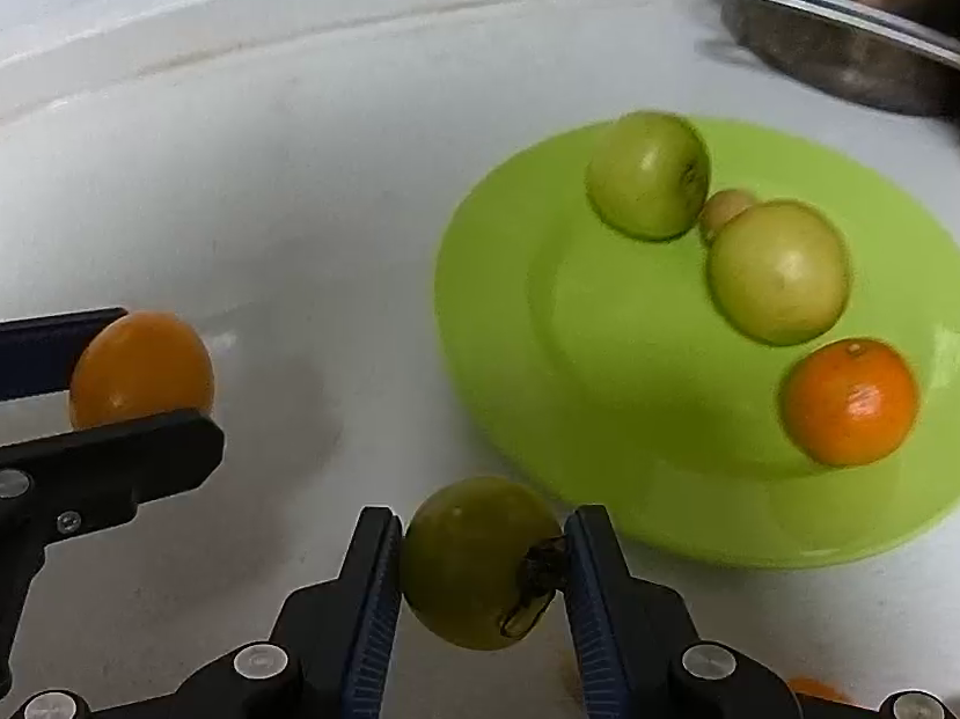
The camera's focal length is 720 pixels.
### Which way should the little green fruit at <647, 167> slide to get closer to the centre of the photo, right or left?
Left

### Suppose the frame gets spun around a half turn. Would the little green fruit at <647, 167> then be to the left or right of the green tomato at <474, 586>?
Left

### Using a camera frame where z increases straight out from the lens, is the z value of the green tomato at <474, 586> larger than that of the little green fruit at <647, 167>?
No

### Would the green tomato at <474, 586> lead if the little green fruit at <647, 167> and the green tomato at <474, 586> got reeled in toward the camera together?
Yes

